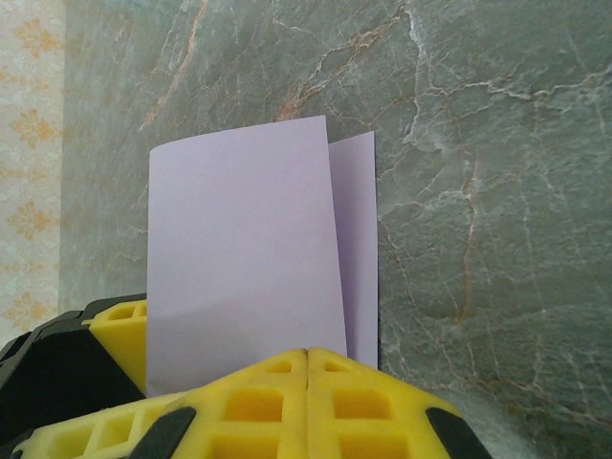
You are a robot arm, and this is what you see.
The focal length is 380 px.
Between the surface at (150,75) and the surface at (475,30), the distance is 246 mm.
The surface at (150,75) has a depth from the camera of 273 mm.
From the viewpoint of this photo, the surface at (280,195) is 125 mm away.
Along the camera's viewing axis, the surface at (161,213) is 133 mm out.
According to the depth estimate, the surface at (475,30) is 95 mm from the camera.
